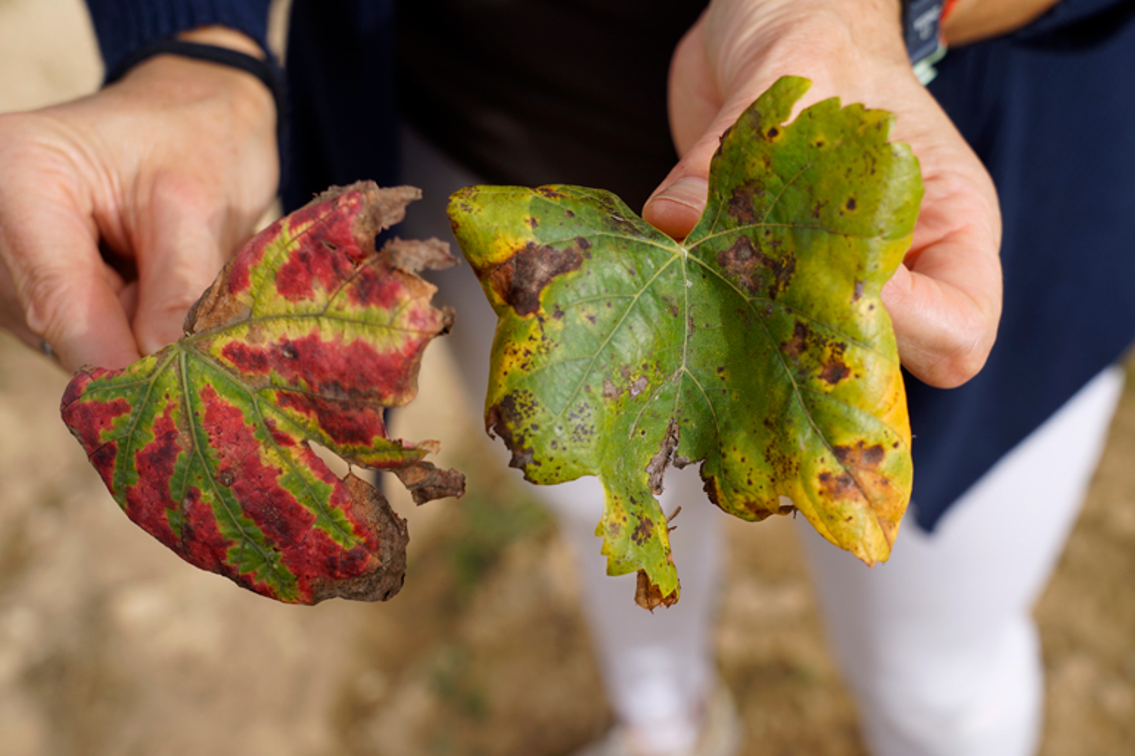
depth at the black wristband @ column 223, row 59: 419 millimeters
